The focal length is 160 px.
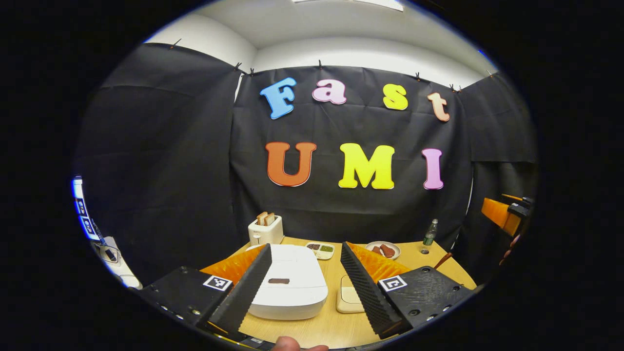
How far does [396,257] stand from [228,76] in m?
1.561

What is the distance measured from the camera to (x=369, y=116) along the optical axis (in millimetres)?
819

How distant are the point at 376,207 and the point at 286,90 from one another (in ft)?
3.307

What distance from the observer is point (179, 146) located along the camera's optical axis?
1.878 feet

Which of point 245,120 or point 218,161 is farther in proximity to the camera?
point 245,120

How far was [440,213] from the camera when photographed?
2.241 feet

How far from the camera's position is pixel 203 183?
721 mm

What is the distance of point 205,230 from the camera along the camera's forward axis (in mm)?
715

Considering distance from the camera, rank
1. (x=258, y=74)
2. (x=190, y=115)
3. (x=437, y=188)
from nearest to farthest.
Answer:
(x=190, y=115) < (x=437, y=188) < (x=258, y=74)

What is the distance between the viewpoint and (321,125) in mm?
873

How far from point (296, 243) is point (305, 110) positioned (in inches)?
34.17

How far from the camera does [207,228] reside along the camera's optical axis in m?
0.730

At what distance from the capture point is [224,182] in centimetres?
85.6

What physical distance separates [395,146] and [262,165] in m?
0.810

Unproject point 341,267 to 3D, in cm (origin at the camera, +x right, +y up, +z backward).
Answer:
(13.0, -43.2, -54.1)

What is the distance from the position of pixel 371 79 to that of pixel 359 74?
0.085m

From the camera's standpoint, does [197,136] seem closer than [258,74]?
Yes

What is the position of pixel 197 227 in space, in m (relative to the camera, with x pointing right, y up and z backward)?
(-0.645, -0.326, -0.664)

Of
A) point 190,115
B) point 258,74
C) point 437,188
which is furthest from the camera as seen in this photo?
point 258,74

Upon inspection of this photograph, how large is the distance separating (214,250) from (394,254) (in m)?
1.026

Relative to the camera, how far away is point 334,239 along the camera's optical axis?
867 mm

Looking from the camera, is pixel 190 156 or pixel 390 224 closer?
pixel 190 156

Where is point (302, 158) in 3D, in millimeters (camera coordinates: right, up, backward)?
(-53, 121, -894)
